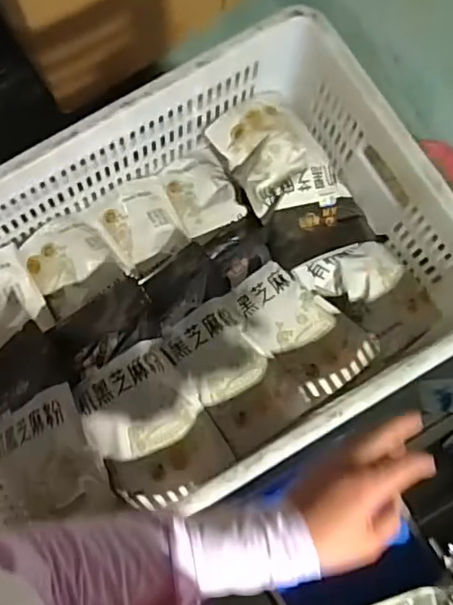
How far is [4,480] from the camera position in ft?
2.105

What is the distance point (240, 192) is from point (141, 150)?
140 millimetres

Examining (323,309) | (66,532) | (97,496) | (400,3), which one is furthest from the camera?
(400,3)

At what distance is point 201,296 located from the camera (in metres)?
0.708

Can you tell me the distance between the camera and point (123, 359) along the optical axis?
0.655 metres

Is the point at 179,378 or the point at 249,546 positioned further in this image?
the point at 179,378

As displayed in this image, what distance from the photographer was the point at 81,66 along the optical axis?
4.147 ft

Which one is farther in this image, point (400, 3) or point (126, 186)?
point (400, 3)

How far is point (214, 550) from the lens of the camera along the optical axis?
1.293ft

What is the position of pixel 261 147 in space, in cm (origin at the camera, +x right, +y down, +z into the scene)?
(4.2, -19.8, 77.5)

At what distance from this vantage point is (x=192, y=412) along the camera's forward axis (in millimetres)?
648

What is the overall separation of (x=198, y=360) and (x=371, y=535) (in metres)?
0.309

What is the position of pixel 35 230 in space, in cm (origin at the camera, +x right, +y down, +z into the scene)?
(-25.4, -9.5, 75.8)

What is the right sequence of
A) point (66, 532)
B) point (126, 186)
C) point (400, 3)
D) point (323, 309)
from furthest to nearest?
point (400, 3) > point (126, 186) > point (323, 309) > point (66, 532)

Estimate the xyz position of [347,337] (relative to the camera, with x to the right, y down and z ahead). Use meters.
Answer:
(0.141, 0.043, 0.694)

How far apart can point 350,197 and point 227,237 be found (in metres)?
0.192

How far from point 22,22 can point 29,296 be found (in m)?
0.637

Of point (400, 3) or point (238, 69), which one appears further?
point (400, 3)

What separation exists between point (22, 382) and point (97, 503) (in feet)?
0.548

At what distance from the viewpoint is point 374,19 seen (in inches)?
79.91

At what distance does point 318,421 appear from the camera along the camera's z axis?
583 millimetres

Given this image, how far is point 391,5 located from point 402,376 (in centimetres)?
176.1

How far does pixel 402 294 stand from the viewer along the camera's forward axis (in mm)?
724
